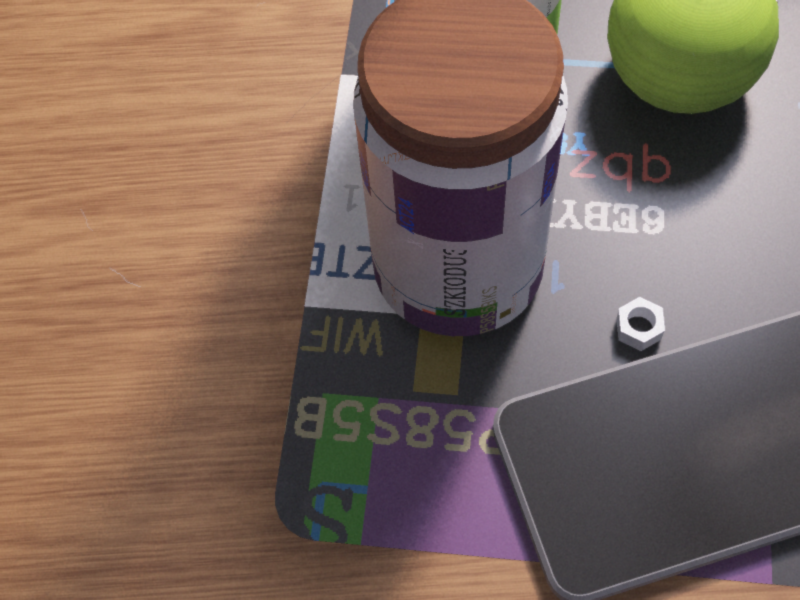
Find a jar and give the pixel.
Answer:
(459, 157)

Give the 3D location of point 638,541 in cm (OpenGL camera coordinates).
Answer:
(8.1, -8.2, -40.8)

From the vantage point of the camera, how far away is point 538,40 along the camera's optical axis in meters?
0.353

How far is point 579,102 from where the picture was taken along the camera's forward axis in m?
0.500

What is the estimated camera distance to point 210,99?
0.508 m

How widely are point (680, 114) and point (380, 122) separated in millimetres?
193

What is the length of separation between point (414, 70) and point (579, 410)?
146 mm

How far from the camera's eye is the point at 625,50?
46.4 centimetres

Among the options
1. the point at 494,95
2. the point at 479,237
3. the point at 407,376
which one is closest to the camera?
the point at 494,95

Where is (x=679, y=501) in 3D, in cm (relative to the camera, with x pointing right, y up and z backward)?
(9.7, -7.0, -41.4)

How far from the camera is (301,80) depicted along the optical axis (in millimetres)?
511

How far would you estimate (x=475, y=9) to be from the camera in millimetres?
360

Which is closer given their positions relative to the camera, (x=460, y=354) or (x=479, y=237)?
(x=479, y=237)

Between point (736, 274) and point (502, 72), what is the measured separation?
16.1cm

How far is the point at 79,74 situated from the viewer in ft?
1.697

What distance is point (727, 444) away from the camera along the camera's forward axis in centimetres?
42.2

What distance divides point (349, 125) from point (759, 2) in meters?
0.168

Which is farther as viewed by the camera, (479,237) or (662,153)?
(662,153)
